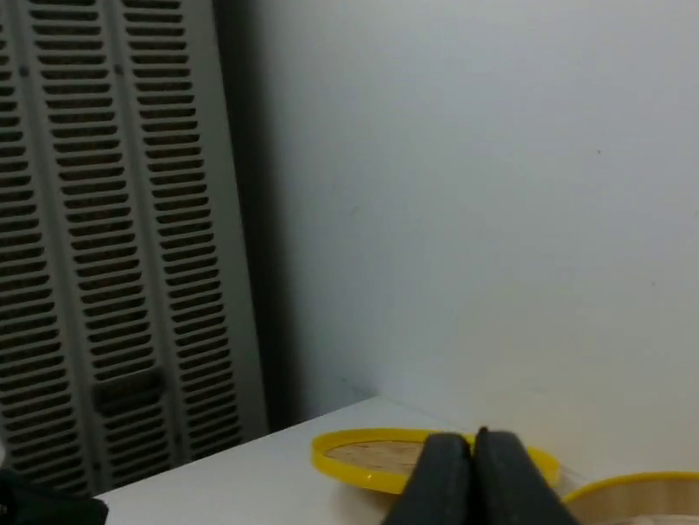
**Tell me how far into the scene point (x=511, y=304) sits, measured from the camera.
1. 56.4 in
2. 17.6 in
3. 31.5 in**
3.

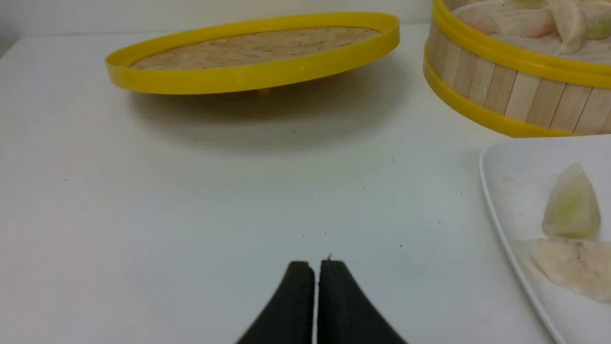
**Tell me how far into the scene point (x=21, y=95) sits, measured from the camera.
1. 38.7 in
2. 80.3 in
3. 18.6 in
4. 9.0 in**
3.

